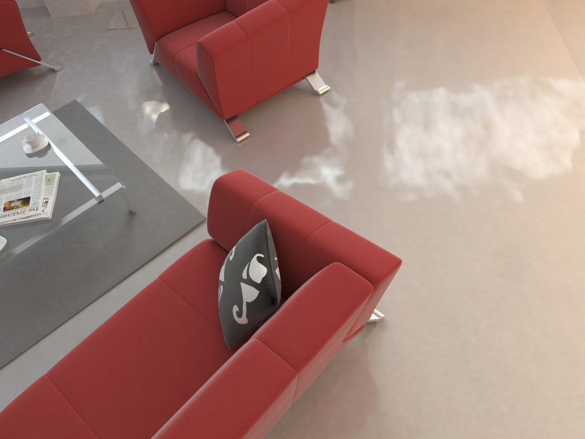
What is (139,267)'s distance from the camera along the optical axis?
9.31ft

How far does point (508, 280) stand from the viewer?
102 inches

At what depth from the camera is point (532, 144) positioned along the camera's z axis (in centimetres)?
316

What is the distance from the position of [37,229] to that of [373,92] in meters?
2.35

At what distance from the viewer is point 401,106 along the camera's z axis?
3496mm

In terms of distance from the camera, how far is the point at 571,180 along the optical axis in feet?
9.70

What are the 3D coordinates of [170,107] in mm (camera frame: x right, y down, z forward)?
(-894, -819, 3715)

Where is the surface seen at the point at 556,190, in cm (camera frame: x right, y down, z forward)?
(152, -17, 292)

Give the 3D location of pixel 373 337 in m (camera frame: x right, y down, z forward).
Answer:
(0.40, 0.57, 2.46)

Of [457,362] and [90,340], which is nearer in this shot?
[90,340]

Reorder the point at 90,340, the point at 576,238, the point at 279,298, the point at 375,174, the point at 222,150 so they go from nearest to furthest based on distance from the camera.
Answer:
1. the point at 279,298
2. the point at 90,340
3. the point at 576,238
4. the point at 375,174
5. the point at 222,150

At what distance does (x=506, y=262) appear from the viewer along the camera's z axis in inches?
105

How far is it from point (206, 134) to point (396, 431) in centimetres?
225

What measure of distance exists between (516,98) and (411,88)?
70 centimetres

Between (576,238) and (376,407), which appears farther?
(576,238)

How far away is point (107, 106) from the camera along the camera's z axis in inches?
149

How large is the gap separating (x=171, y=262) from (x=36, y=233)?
2.35 feet

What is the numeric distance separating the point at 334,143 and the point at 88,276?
171 centimetres

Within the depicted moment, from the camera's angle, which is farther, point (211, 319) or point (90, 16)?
point (90, 16)

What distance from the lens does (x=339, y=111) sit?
3521 mm

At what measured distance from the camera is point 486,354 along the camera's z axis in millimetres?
2361

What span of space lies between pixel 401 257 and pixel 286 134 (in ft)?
3.98

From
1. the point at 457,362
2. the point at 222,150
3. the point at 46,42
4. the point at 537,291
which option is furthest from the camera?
the point at 46,42
